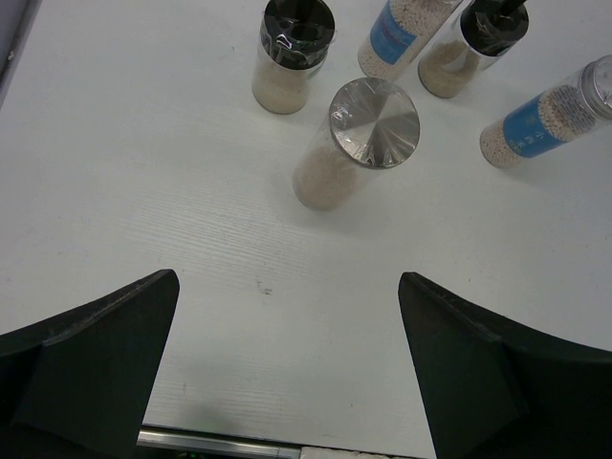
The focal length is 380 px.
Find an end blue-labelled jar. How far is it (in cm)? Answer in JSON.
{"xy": [551, 119], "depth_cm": 36.2}
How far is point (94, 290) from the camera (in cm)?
34.0
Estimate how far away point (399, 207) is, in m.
0.418
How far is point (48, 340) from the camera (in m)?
0.076
